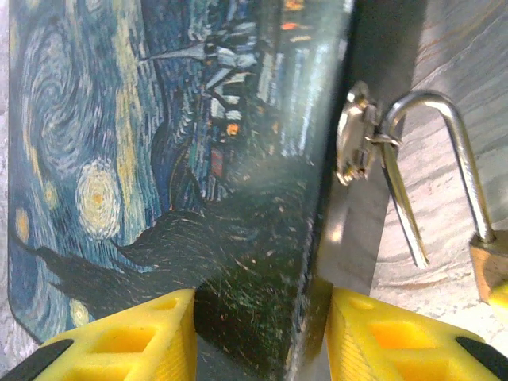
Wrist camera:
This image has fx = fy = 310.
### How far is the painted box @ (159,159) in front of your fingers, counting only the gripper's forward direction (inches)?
0.8 inches or so.

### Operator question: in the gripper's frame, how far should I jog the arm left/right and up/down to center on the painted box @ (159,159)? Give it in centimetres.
Move the gripper 3.2 centimetres to the left and 3.9 centimetres up.

